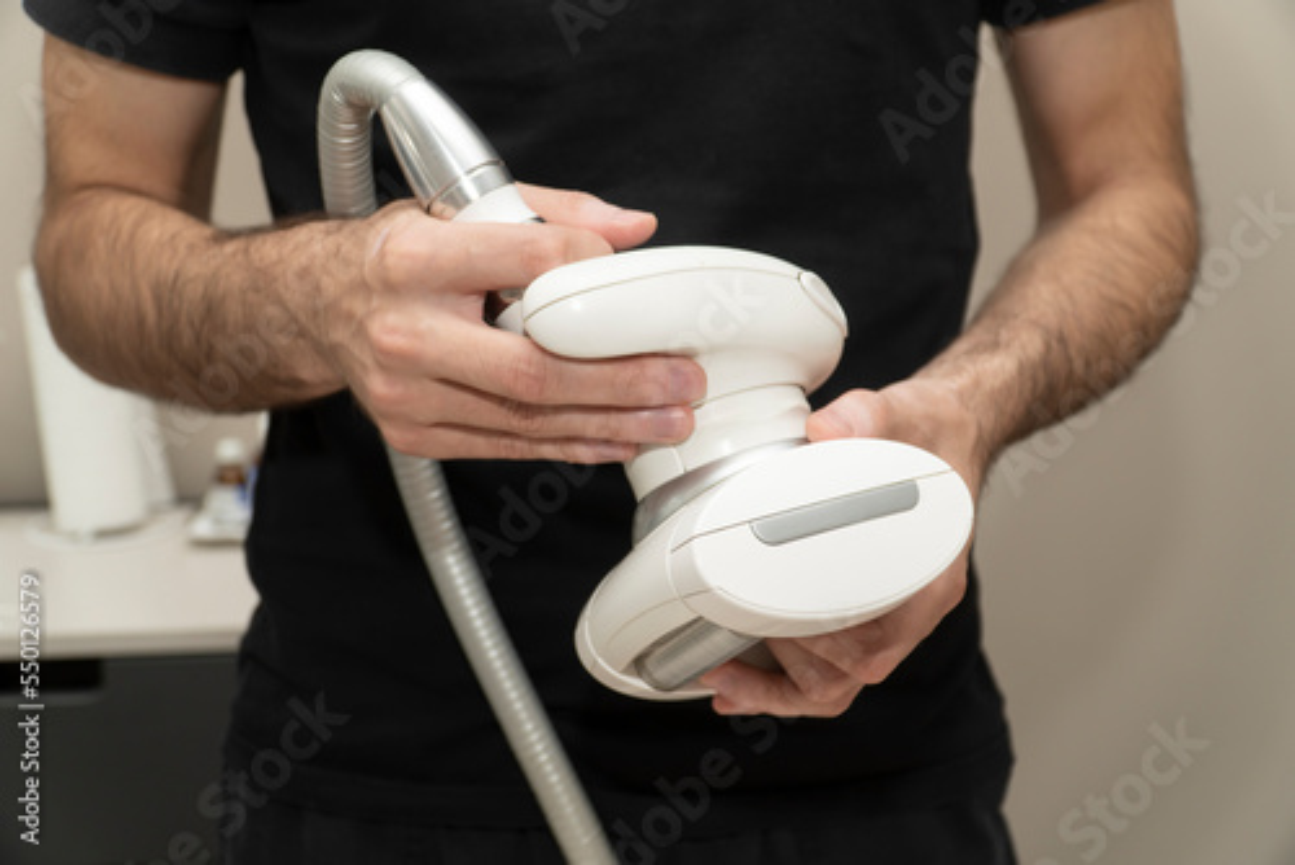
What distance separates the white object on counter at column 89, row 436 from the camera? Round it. 167 centimetres
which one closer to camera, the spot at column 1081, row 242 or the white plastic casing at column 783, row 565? the white plastic casing at column 783, row 565
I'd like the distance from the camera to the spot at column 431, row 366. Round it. 74 centimetres
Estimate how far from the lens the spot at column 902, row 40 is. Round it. 97 centimetres
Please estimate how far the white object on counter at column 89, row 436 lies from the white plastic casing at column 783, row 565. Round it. 109 centimetres
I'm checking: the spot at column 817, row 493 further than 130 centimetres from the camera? no
